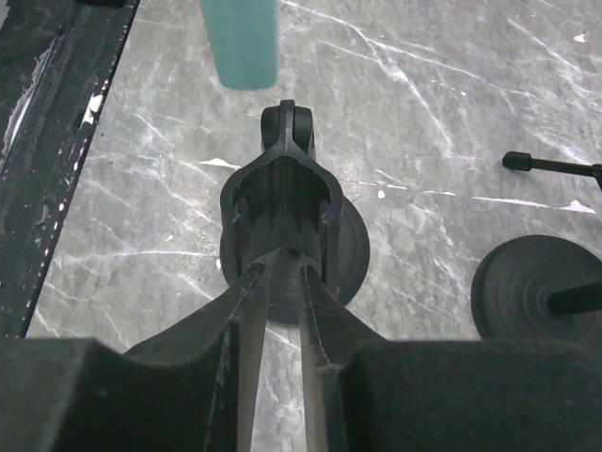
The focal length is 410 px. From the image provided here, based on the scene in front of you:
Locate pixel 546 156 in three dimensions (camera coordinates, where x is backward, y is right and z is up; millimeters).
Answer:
(-352, 212, 60)

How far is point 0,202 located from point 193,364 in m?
0.363

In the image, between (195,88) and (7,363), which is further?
(195,88)

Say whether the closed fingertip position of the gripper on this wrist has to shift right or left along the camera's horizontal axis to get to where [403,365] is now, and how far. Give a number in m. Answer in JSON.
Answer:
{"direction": "right", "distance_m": 0.016}

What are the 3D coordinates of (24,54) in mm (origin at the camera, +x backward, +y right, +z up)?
(-376, -260, 162)

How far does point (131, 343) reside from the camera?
0.985ft

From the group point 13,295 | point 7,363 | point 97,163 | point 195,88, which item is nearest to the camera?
point 7,363

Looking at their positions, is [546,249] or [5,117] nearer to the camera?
[546,249]

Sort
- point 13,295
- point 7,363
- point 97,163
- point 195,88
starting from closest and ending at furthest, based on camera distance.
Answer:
point 7,363
point 13,295
point 97,163
point 195,88

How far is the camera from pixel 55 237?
32.5 centimetres

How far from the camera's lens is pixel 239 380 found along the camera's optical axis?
0.087 meters

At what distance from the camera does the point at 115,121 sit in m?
0.359

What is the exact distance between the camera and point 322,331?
0.085m

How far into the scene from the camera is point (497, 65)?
0.381 m

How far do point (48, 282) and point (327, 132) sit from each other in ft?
0.845

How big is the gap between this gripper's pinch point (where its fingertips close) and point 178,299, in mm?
187

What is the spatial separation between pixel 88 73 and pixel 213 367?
1.299 feet

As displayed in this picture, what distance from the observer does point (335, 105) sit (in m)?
0.365

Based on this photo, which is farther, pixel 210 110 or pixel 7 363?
pixel 210 110

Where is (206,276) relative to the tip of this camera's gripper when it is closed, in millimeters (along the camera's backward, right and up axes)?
(-167, -66, -21)

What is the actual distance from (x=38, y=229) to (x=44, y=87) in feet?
0.450

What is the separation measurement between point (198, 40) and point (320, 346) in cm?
38.4

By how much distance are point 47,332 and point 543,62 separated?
19.12 inches

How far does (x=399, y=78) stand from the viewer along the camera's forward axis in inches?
14.77

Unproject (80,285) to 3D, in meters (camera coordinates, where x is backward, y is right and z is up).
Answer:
(-0.313, -0.171, -0.046)

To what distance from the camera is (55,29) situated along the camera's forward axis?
386 mm

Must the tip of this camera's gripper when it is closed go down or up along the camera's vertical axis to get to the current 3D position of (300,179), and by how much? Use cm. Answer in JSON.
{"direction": "up", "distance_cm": 3.4}
